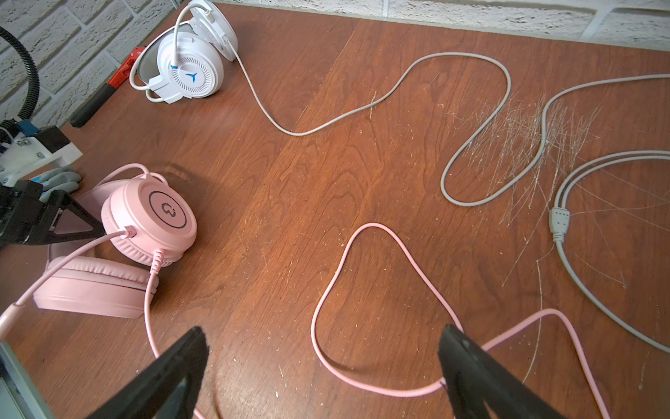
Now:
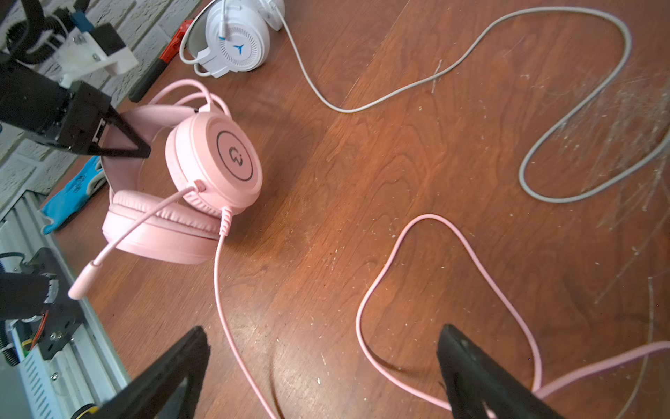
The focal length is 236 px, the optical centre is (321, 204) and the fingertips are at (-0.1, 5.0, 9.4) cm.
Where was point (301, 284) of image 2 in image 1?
[258, 300]
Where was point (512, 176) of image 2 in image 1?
[435, 186]
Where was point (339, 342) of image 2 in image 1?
[295, 352]
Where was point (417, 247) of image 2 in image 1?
[363, 253]
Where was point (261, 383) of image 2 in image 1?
[217, 408]
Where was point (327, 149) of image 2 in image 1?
[280, 169]
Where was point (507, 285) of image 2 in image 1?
[437, 279]
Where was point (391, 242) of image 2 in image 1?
[340, 251]
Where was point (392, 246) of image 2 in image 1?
[341, 254]
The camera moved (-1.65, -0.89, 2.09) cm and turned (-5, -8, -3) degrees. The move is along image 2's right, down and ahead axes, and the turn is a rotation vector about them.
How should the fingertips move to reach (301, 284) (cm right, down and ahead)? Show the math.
Match in image 1: (258, 300)
Lens distortion: small
Corrected for the turn = (258, 300) rotated by (5, 8, 3) degrees = (289, 272)
Shift in x = 289 - 301 = -12 px
Pixels from centre = 289 - 321 = -32 px
Depth = (focal length · move right - pixels from centre · move ahead) / shift = (236 · (-1.65) - (-32) · 2.09) / (-12) = (-389.4 - (-66.88)) / (-12) = -322.52 / (-12) = 26.9 cm
Right of the camera ≈ -2.2 cm
Down from the camera ≈ 8.6 cm
Offset = (right, down, depth) - fingertips = (-2.2, 8.6, 26.9) - (-0.1, 5.0, 9.4) = (-2.1, 3.6, 17.5) cm
Is that point where the fingertips would close? no
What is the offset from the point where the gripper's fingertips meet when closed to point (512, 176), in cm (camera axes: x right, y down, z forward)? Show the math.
Match in image 1: (435, 186)
Lens distortion: small
Corrected for the turn = (435, 186) rotated by (5, 8, 3) degrees = (482, 170)
Shift in x = 482 - 512 = -30 px
Pixels from centre = 482 - 321 = 161 px
Depth = (focal length · move right - pixels from centre · move ahead) / shift = (236 · (-1.65) - 161 · 2.09) / (-30) = (-389.4 - 336.49) / (-30) = -725.89 / (-30) = 24.2 cm
Right of the camera ≈ 19.8 cm
Down from the camera ≈ -2.6 cm
Offset = (right, down, depth) - fingertips = (19.8, -2.6, 24.2) - (-0.1, 5.0, 9.4) = (19.9, -7.6, 14.8) cm
Is that point where the fingertips would close? no
